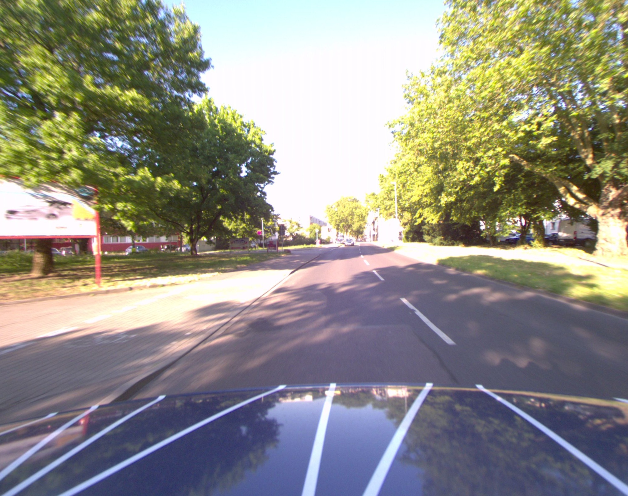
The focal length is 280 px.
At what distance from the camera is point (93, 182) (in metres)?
7.95

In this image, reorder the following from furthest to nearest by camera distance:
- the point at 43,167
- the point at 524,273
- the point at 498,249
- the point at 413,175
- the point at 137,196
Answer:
the point at 413,175
the point at 498,249
the point at 137,196
the point at 524,273
the point at 43,167

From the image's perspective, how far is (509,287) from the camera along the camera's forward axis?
8.43 meters

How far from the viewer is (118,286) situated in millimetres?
10152

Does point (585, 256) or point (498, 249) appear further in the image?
point (498, 249)

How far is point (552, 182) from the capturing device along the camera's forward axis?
63.6 ft

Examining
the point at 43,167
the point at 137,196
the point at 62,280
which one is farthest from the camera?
the point at 62,280

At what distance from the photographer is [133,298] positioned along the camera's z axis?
8.73 m

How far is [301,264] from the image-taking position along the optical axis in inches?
693

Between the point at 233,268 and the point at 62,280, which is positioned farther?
the point at 233,268

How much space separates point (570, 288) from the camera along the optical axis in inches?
267

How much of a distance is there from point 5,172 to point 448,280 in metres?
13.4

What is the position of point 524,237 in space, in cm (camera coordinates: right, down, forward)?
(2129, -100, 2718)

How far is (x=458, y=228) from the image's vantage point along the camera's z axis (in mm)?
34964

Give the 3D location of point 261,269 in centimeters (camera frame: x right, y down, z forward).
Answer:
(-265, 112, 1520)

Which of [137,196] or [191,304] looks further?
[137,196]

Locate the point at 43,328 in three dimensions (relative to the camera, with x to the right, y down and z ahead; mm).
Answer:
(-5354, 1597, 6140)

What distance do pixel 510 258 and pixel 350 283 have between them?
34.6 ft

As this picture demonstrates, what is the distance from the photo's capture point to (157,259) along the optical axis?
20975 millimetres

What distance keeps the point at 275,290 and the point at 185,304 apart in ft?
9.57

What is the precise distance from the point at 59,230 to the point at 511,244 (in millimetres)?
35518

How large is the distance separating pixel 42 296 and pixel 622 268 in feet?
63.8

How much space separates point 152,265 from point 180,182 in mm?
6869
